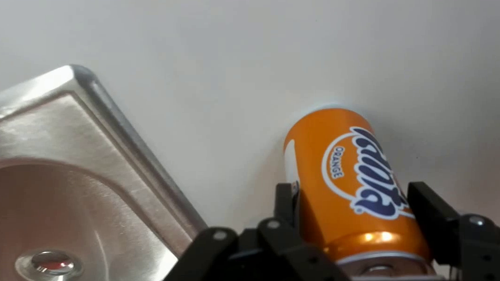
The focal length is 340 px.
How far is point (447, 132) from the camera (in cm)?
23.2
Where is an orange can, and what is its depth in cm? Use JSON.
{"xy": [357, 218], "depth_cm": 13.3}
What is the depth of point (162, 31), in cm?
16.2
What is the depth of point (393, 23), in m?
0.18
